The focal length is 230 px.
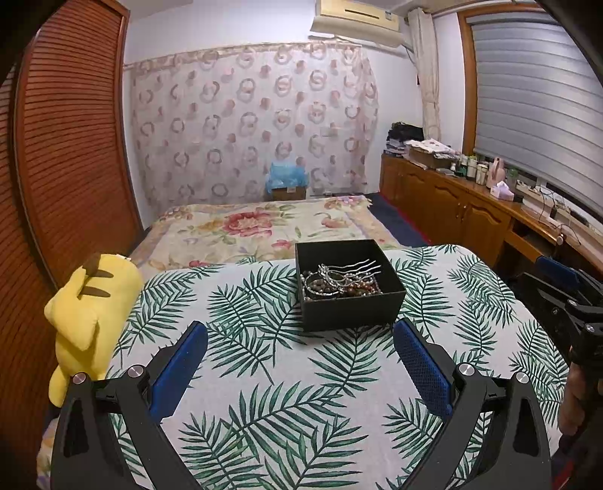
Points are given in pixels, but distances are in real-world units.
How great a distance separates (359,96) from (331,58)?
1.507 feet

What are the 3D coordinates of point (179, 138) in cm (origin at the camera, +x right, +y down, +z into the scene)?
(-107.6, -104.6, 165.9)

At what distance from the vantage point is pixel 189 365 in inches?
3.41

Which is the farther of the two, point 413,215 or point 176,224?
point 413,215

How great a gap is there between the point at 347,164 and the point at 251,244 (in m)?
1.50

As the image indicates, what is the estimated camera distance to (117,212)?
34.39 inches

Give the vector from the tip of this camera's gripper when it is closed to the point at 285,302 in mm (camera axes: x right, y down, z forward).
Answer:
(-21, 31, 196)

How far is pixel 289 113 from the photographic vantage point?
70.11 inches

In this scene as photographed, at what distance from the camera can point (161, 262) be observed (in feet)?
2.72

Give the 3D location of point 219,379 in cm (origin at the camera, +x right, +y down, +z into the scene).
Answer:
(-9.2, 13.8, 22.3)

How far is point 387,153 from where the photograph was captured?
6.744ft

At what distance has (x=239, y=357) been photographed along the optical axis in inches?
9.83

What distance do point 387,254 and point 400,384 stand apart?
26.0cm

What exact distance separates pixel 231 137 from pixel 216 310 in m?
1.91

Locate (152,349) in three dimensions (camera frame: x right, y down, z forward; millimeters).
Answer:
(-199, 124, 246)

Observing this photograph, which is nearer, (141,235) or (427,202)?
(141,235)

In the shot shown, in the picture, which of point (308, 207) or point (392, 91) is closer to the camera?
point (308, 207)

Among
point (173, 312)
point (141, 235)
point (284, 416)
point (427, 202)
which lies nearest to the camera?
point (284, 416)

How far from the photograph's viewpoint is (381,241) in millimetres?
1042

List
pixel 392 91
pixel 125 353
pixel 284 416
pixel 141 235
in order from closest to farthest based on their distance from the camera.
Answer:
pixel 284 416 → pixel 125 353 → pixel 141 235 → pixel 392 91

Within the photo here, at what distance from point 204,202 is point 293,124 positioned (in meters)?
1.09

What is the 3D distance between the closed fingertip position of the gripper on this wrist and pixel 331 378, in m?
0.14

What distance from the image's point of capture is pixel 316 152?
2006 mm

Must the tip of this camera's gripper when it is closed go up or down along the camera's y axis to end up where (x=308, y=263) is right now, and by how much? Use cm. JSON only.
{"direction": "up", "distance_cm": 2.4}

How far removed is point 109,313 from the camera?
0.42 metres

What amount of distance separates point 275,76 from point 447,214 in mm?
1796

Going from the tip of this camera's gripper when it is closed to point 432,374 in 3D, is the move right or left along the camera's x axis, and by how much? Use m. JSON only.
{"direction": "right", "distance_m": 0.049}
